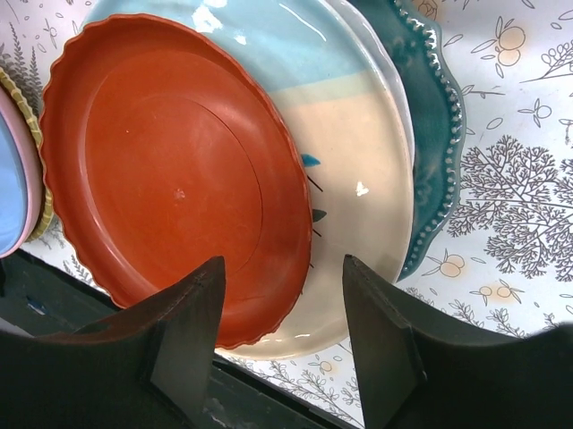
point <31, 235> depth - 32.4 centimeters
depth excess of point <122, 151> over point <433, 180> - 3.3 centimeters
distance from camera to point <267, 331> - 17.5 centimeters
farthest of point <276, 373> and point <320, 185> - Point <276, 373>
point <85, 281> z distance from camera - 36.1 centimeters
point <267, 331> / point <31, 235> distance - 27.6 centimeters
